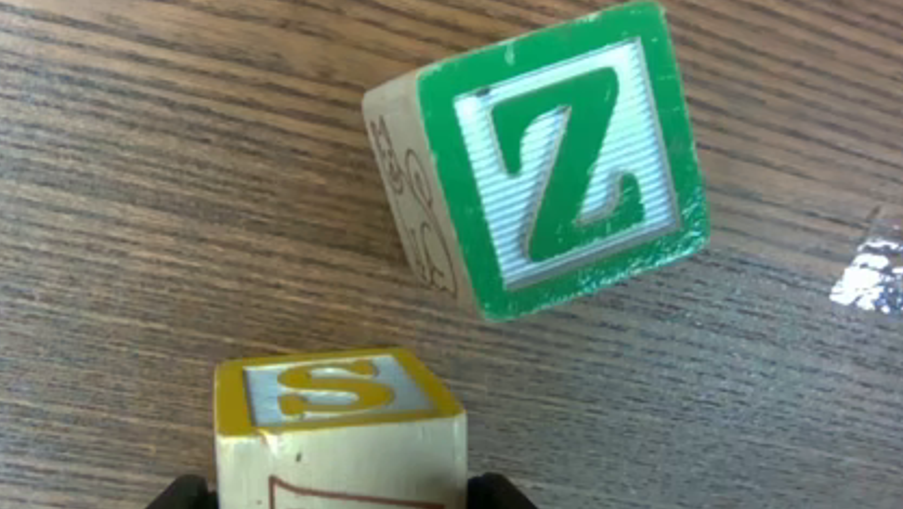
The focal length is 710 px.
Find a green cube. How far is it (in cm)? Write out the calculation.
Location: (531, 135)
Edges: (506, 42), (584, 293)
Apparent size = √((584 - 506)² + (293 - 42)²) = 263 px
Actual size ≈ 3.0 cm
Distance = focal length × actual size / apparent size = 710 × 3.0 / 263 = 8.1 cm
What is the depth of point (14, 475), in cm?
10.6
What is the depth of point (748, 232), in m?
0.118
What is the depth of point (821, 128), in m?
0.118
